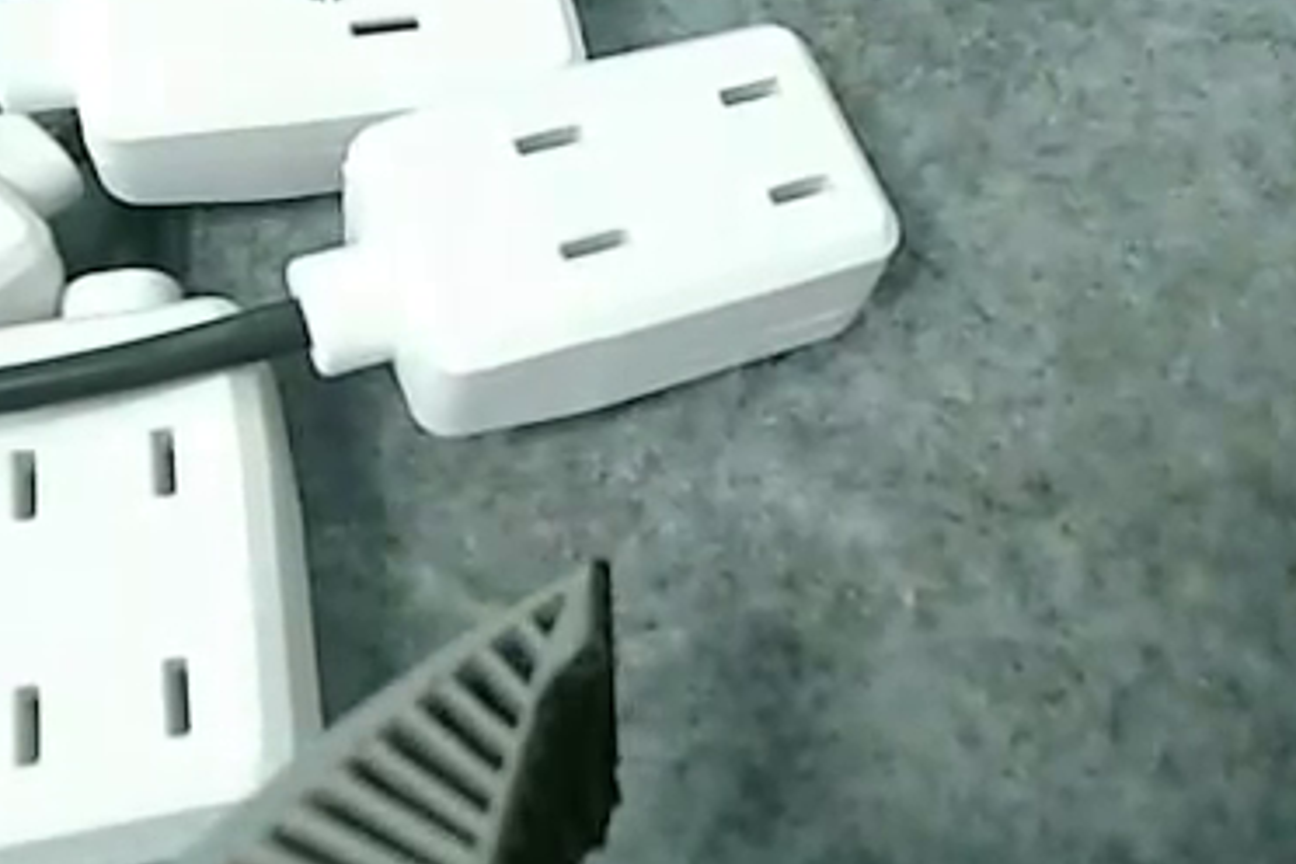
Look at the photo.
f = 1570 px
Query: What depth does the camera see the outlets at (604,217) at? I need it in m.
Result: It's about 0.152 metres away.
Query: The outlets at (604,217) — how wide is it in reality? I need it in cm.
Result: It measures about 3.4 centimetres.
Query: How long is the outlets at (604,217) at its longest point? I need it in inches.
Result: That's around 2.2 inches.
